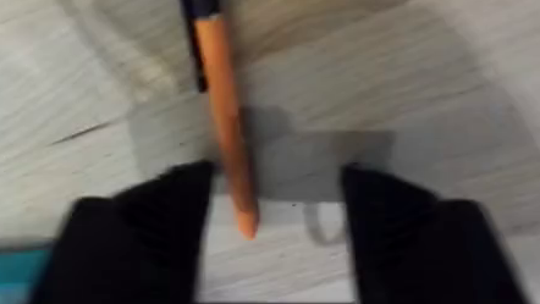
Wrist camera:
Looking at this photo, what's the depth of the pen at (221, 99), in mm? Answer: 174 mm.
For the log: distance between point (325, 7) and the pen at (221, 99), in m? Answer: 0.052 m.
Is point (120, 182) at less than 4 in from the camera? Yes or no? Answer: No.
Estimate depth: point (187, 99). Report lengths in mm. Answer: 186 mm.
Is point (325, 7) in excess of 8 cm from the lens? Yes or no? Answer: Yes.
